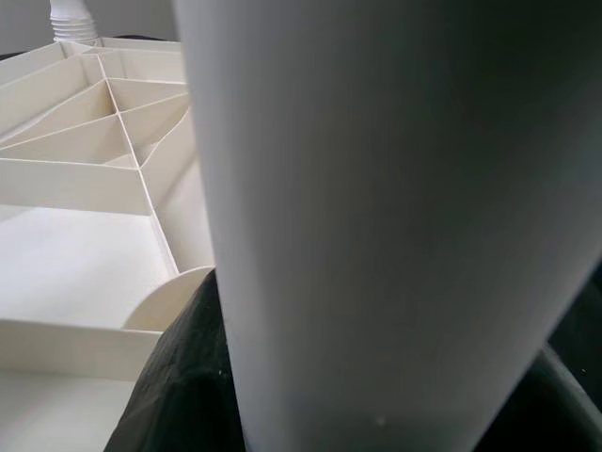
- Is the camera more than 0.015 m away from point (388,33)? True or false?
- true
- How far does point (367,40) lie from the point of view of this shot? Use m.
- 0.038 m
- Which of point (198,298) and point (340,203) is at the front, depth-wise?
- point (340,203)
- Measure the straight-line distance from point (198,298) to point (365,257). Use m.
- 0.035 m
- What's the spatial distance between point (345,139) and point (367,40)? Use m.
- 0.010 m
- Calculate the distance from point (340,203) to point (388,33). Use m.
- 0.019 m
